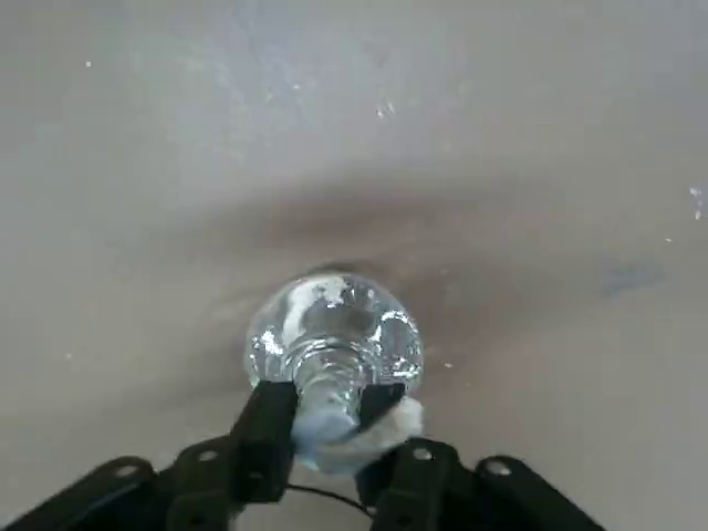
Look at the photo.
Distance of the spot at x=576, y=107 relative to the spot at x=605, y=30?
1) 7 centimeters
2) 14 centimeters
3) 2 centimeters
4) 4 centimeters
4)

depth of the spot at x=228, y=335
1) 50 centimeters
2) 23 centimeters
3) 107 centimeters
2)

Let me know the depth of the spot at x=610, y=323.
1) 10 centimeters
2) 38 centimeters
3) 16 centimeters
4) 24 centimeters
4)

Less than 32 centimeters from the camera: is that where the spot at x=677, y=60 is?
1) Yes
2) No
1)

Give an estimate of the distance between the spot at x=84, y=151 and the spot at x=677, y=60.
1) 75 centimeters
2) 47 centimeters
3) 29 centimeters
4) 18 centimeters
3)

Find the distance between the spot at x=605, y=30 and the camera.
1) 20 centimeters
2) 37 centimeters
1)

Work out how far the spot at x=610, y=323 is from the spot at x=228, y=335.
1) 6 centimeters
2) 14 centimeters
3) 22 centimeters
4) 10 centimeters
3)

